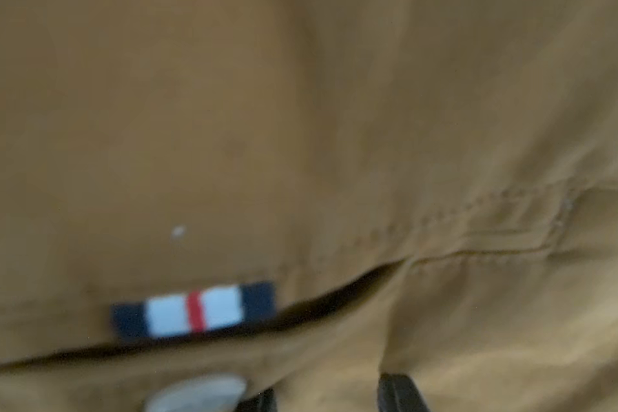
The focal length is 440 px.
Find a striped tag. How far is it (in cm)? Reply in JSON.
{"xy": [223, 305], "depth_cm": 8.1}
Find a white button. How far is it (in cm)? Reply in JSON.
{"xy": [210, 394], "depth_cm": 8.5}
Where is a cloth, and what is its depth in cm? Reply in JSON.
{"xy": [132, 31], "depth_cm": 5.8}
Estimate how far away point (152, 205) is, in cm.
6.9
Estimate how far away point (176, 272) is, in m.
0.075
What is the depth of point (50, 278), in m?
0.068
